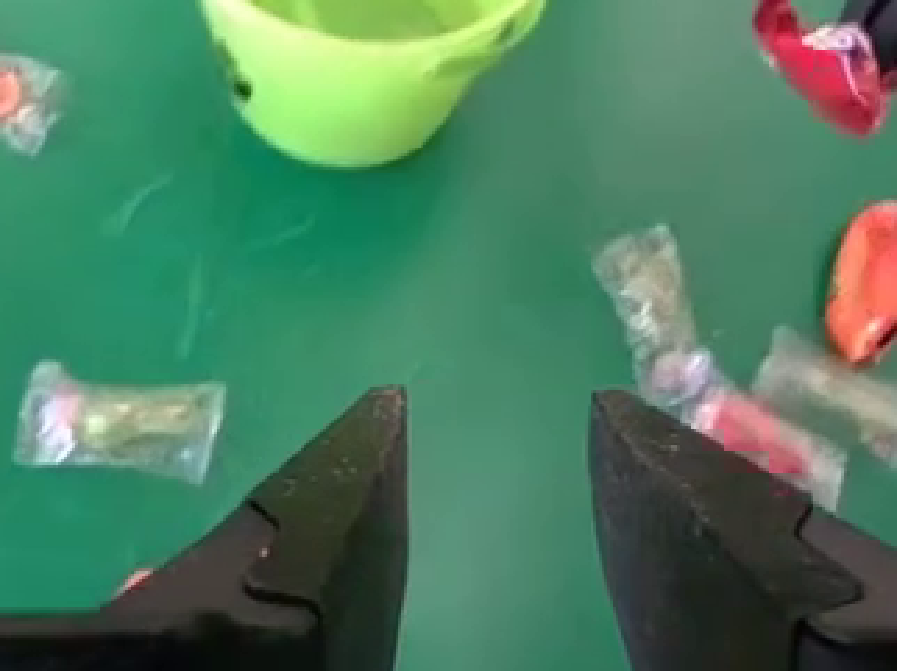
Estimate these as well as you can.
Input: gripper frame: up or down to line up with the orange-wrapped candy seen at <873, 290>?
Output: down
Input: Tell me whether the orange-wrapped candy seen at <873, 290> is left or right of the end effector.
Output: right
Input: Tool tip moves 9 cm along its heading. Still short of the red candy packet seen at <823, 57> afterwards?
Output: yes
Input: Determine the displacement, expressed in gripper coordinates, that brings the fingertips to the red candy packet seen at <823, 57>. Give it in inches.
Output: right 4.1 in, up 1.0 in and forward 6.6 in
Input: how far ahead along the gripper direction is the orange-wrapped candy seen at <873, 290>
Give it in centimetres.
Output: 28.1 cm
